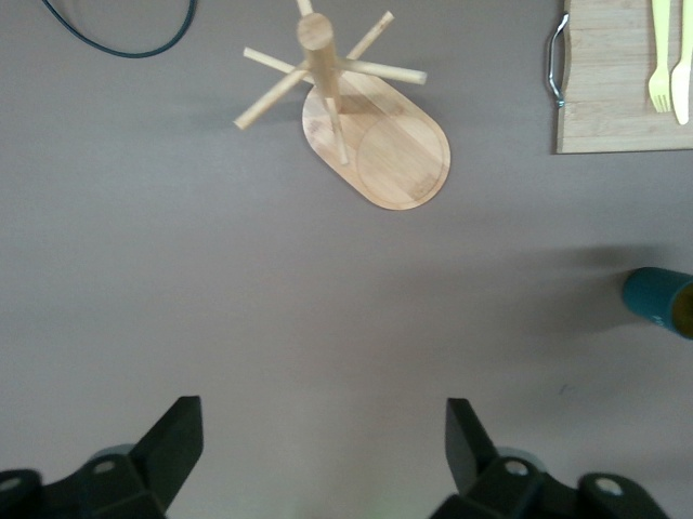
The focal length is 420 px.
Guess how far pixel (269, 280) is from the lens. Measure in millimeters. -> 618 mm or so.
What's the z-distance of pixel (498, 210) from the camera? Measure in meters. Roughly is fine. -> Roughly 0.60 m.
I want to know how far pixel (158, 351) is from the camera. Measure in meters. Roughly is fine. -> Maybe 0.64 m.
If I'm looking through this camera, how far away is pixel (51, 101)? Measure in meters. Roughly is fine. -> Close to 0.57 m.
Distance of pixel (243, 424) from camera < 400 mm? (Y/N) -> N
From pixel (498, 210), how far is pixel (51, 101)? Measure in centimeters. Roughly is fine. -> About 64 cm, straight-line.
